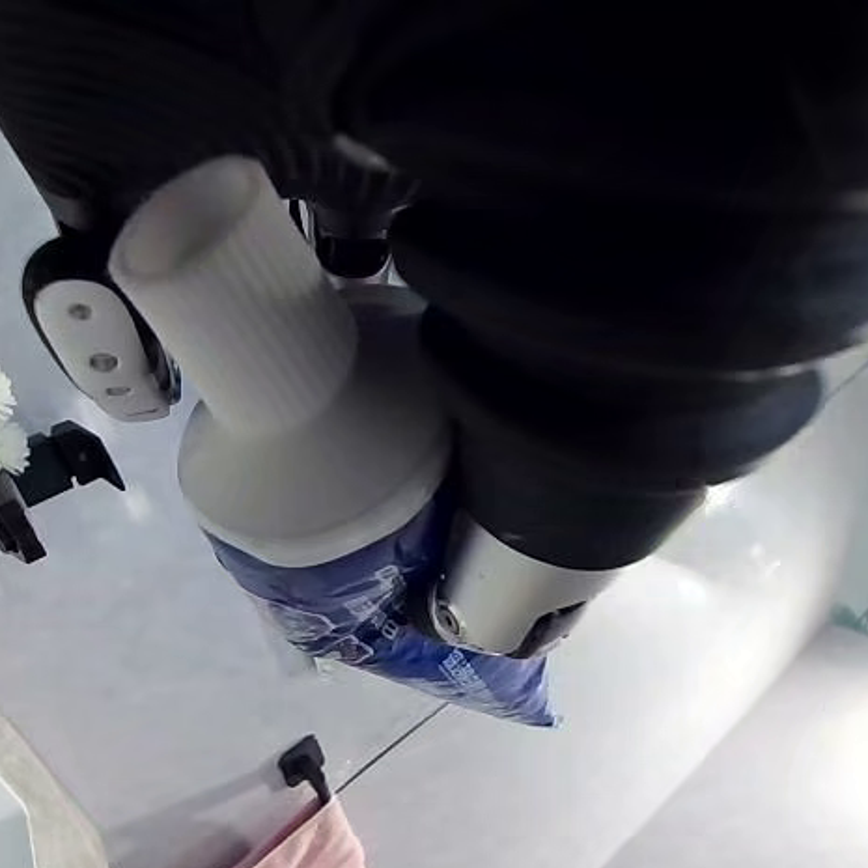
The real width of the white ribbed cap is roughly 2.4 centimeters.
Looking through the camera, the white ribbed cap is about 6.8 centimeters away.
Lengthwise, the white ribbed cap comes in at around 3.5 centimeters.
